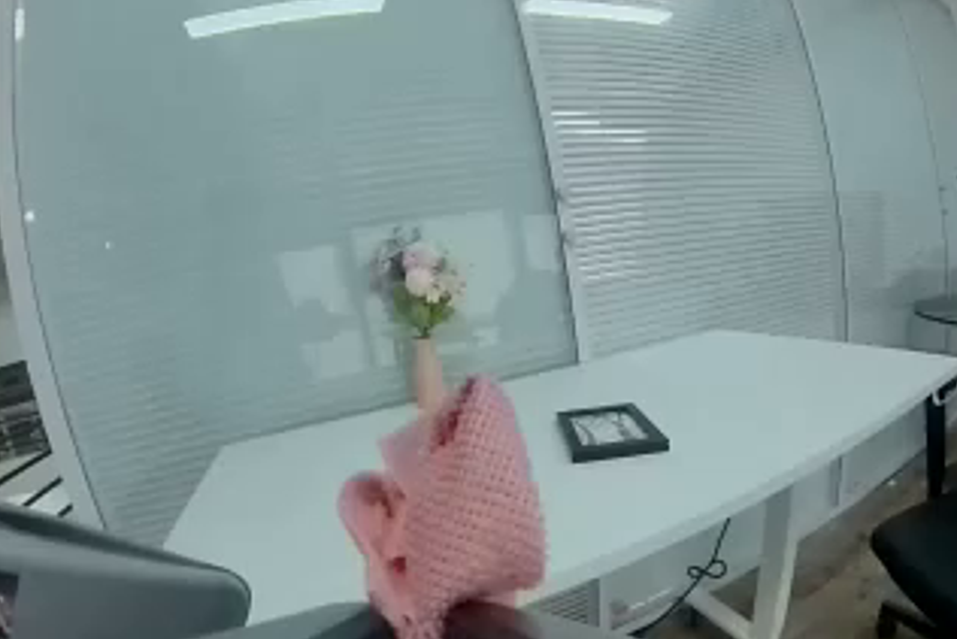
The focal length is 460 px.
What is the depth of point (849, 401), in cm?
46.8
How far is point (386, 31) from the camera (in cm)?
75.7
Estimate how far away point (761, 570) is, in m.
0.815
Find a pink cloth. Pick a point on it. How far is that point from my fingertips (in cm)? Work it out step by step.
Where the fingertips would meet: at (394, 593), depth: about 10.7 cm
Pink cloth: at (449, 528), depth: about 10.2 cm
Ahead = object depth - fingertip depth = 10.2 - 10.7 = -0.5 cm
Right of the fingertips: about 1.3 cm
Down from the fingertips: about -1.9 cm
Distance = sqrt(ahead^2 + right^2 + down^2) = sqrt((-0.5)^2 + 1.3^2 + (-1.9)^2) = 2.4 cm
